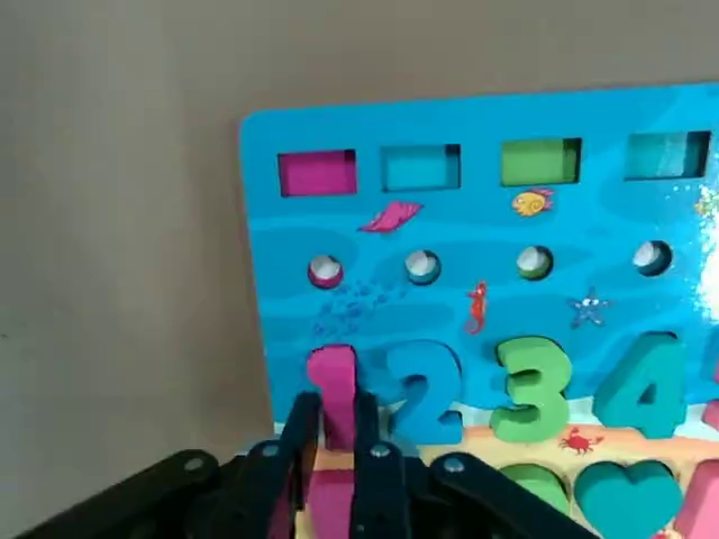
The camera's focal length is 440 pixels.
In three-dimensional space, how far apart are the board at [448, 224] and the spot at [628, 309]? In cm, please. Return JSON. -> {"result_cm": 6.9}
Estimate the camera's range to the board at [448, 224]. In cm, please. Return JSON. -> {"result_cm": 14.3}
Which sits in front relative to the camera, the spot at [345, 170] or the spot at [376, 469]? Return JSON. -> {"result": "spot at [376, 469]"}
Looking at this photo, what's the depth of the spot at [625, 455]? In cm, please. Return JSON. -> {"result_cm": 16.2}
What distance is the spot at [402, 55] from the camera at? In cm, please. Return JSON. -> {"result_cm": 13.5}
